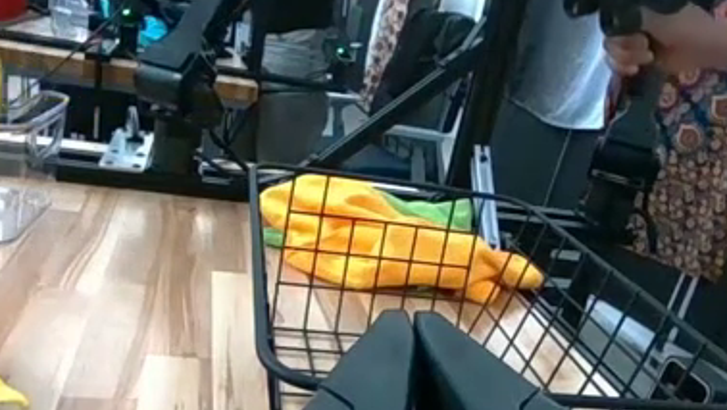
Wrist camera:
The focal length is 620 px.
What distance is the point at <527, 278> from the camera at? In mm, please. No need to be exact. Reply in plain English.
The point at <527, 278> is at a depth of 636 millimetres.
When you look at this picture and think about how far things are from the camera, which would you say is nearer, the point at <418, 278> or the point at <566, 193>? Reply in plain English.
Looking at the point at <418, 278> and the point at <566, 193>, what sits nearer the lens is the point at <418, 278>.
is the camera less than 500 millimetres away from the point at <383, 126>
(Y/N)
N.
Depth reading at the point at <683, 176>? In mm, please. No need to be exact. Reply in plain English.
In this image, the depth of the point at <683, 176> is roughly 2596 millimetres.
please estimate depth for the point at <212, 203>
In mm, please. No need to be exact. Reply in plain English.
The z-distance from the camera to the point at <212, 203> is 745 millimetres.
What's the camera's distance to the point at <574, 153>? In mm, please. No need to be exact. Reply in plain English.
From the viewpoint of this photo, the point at <574, 153> is 3244 millimetres away.
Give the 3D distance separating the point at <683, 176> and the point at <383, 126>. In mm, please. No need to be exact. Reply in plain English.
The distance of the point at <683, 176> from the point at <383, 126> is about 2236 millimetres.
